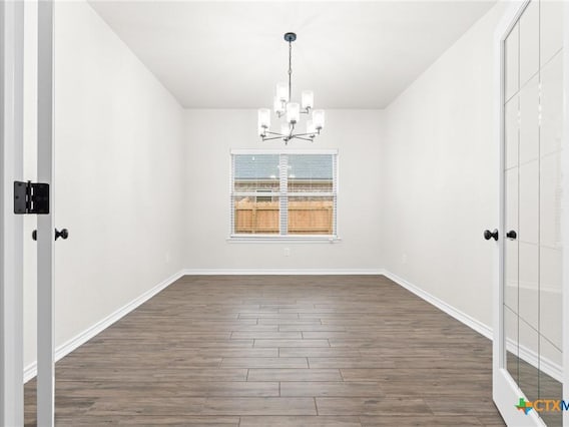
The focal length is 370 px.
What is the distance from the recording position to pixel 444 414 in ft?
5.86

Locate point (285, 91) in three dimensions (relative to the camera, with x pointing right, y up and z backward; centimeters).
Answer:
(0, 106, -325)

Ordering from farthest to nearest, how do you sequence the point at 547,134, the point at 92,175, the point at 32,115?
the point at 92,175, the point at 32,115, the point at 547,134

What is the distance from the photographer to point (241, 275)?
18.8 feet

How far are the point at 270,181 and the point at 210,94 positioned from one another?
5.44ft

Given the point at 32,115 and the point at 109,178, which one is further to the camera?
the point at 109,178

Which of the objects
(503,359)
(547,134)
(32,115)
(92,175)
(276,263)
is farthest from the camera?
(276,263)

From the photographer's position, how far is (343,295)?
4390mm

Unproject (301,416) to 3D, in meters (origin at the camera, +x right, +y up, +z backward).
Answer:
(0.08, -0.95, -1.74)

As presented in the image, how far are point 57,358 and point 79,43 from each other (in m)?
2.22

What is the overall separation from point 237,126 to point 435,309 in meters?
3.83

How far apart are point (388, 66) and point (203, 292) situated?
3.39m

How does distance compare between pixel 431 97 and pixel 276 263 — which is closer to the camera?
pixel 431 97

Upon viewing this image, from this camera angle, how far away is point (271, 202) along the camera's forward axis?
19.9 ft

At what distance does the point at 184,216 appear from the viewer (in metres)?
5.76

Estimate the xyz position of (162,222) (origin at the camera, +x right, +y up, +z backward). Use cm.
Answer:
(-155, -11, -473)

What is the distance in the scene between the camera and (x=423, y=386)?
6.77 feet

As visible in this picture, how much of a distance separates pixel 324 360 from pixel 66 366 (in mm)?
1615

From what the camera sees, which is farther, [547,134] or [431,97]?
[431,97]

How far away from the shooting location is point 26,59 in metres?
2.13

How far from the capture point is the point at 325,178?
5.98m

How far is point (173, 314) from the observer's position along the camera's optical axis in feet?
11.6

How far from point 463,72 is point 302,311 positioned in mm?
2700
